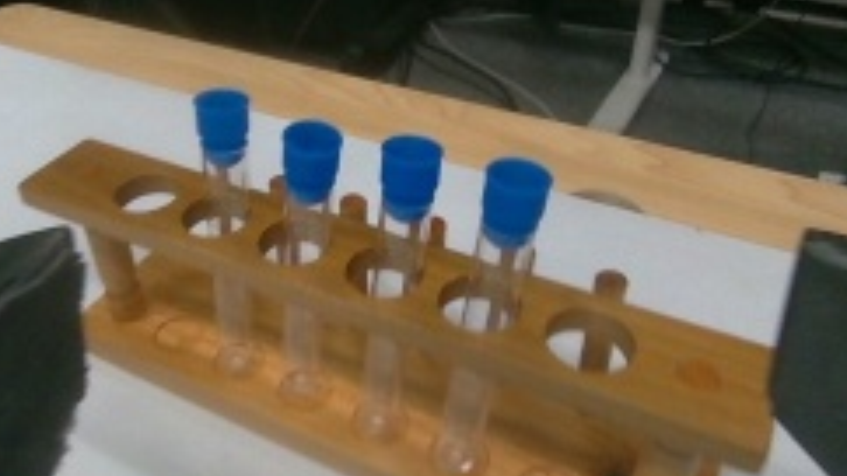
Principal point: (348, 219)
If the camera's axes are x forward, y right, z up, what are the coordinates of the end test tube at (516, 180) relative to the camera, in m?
(0.185, 0.041, 0.010)
